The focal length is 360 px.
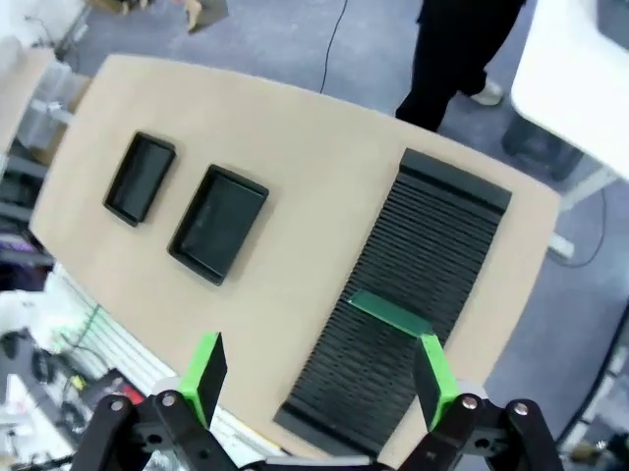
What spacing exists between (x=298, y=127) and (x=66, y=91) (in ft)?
6.183

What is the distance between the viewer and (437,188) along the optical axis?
1.688 ft

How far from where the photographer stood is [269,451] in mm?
687

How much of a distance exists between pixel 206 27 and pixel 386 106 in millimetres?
1273

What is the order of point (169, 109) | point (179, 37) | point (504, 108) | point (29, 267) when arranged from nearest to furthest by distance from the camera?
point (169, 109), point (504, 108), point (179, 37), point (29, 267)

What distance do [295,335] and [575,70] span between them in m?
0.734

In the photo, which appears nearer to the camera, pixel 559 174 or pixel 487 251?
pixel 487 251

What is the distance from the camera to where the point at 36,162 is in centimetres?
157.4

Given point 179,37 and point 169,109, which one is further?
point 179,37

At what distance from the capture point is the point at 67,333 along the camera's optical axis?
0.869 m

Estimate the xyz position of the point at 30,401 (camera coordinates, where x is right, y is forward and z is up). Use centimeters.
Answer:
(-103.4, 88.8, -57.5)

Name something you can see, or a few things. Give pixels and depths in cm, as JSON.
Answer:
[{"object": "long black slotted rack", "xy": [413, 294], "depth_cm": 51.1}]

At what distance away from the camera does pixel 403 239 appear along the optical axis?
0.523m

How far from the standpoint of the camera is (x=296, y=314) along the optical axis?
0.576 meters

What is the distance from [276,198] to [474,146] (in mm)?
1128

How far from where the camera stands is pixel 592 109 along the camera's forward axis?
0.471 meters

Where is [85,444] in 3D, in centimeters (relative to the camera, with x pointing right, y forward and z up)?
(-5.9, 6.7, -5.2)

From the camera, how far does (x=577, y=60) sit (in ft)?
1.577
